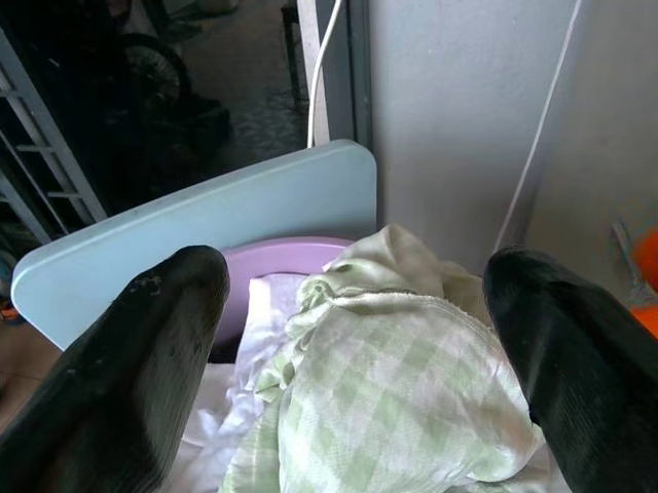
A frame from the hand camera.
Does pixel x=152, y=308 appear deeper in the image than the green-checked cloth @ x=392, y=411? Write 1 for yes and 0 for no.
0
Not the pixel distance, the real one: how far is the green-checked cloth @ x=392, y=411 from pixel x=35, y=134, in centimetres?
103.7cm
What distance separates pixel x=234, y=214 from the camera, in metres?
0.408m
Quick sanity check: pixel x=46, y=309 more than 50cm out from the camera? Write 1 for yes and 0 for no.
0
